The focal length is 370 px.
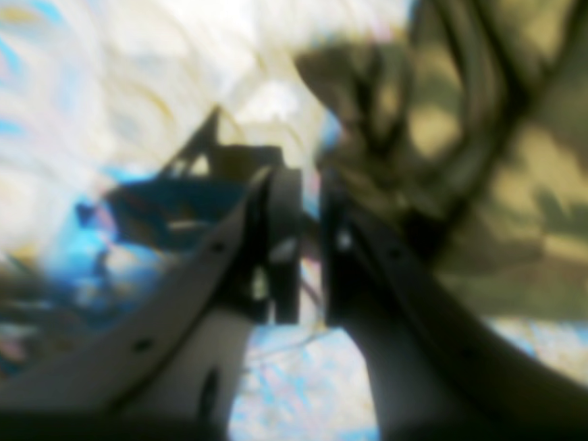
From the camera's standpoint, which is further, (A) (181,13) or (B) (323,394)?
(B) (323,394)

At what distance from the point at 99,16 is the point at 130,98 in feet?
0.085

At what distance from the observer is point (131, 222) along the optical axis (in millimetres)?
151

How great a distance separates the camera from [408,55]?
0.127 meters

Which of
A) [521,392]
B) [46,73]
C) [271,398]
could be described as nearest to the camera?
[521,392]

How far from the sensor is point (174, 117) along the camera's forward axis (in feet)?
0.448

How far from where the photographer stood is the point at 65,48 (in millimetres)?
120

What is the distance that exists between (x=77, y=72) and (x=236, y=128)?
0.055 m

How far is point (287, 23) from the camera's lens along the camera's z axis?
13.0cm

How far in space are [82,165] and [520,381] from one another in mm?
146

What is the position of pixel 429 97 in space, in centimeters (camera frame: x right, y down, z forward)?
(4.8, -4.4, 13.1)

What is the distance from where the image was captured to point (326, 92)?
141 millimetres

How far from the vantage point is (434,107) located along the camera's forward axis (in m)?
0.132

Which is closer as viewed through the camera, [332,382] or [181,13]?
[181,13]

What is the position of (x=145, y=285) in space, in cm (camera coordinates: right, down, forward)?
(-6.5, 2.8, 16.5)

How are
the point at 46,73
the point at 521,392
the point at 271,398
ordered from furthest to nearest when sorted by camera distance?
the point at 271,398, the point at 46,73, the point at 521,392

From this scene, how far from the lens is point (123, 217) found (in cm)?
15.0

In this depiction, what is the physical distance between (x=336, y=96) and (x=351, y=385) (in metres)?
0.179

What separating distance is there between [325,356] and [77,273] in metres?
0.136

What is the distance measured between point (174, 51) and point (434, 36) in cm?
8.9

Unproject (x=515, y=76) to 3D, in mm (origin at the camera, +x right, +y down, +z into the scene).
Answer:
(82, -53, 133)

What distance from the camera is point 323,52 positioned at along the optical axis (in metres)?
0.137

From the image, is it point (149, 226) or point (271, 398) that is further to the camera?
point (271, 398)
